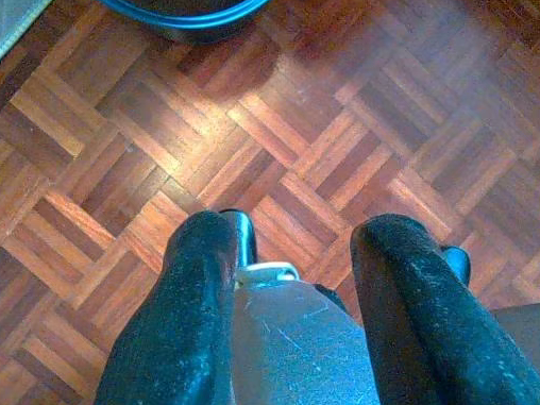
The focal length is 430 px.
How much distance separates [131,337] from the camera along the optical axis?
60 mm

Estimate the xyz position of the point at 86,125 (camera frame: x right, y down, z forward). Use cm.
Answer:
(-26.8, -11.1, 62.3)

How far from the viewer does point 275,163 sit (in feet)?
2.112

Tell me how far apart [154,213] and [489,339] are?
60.7 cm

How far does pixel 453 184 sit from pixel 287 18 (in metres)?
0.355

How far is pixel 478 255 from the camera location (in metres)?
0.669

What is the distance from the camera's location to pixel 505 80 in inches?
26.14

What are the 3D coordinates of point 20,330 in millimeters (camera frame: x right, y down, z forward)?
(-369, 189, 622)

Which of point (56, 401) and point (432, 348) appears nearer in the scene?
point (432, 348)

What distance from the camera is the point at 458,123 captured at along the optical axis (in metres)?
0.661

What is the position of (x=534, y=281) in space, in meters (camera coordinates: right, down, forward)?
(0.416, 0.124, 0.674)

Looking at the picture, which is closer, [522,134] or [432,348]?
[432,348]

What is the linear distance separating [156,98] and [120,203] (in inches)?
6.44

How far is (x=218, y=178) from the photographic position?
63.9cm

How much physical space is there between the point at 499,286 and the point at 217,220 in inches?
27.49

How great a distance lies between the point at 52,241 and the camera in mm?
624

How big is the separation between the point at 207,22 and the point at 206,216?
0.386m

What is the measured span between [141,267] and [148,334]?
1.978 feet

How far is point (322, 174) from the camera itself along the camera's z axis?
0.648 m

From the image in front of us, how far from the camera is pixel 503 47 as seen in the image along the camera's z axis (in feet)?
2.172

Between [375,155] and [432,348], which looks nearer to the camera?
[432,348]
